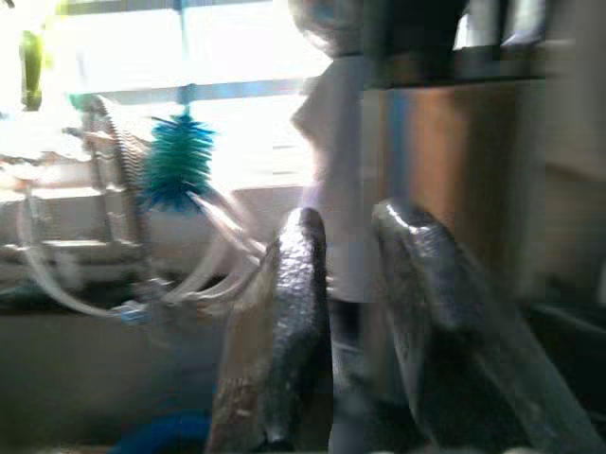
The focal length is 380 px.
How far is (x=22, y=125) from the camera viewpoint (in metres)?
0.427

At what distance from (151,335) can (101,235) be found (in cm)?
15.0

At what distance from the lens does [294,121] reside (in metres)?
0.345

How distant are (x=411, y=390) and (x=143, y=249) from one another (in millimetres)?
442

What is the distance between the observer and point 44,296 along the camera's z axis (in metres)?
0.470

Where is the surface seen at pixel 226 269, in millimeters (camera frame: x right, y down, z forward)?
(-91, 57, 462)

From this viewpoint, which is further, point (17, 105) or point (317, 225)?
point (17, 105)

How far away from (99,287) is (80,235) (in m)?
0.080

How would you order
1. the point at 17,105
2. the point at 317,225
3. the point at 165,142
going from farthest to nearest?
the point at 17,105, the point at 165,142, the point at 317,225

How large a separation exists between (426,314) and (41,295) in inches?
21.37

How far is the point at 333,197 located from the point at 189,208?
4.78 inches

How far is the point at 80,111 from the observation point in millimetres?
429

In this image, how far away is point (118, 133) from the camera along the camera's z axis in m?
0.432

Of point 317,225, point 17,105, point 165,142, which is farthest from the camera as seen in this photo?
point 17,105

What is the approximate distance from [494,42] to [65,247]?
49.7 centimetres

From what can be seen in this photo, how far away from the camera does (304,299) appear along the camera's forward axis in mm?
61

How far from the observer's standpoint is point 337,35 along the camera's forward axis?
0.304 metres

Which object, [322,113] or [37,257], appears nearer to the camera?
[322,113]

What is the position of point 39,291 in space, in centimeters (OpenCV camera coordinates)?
(-33.0, 8.8, 47.5)

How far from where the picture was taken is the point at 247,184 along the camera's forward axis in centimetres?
48.4

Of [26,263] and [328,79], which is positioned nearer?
[328,79]

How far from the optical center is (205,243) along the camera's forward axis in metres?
0.468

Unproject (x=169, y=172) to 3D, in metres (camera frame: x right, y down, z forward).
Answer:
(-0.107, -0.040, 0.307)
